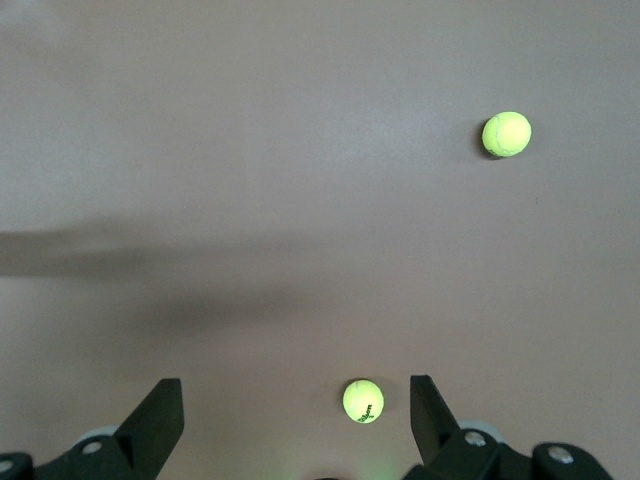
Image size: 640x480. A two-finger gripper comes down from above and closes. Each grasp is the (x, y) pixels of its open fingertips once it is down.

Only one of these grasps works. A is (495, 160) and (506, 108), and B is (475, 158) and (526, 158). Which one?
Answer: A

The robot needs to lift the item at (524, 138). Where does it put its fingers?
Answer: [[499, 106], [507, 162]]

